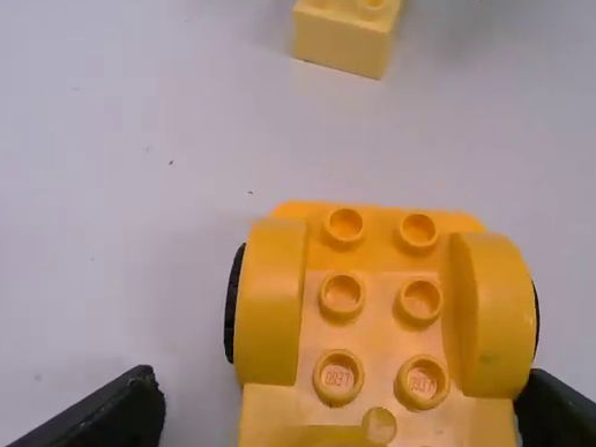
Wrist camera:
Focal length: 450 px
> For this image, determine the depth of point (351, 1).
(a) 143 mm (b) 76 mm
a
> For this image, determine the depth of point (314, 143).
(a) 141 mm (b) 212 mm (c) 321 mm
a
> For this image, determine the depth of point (451, 62).
(a) 160 mm (b) 88 mm
a
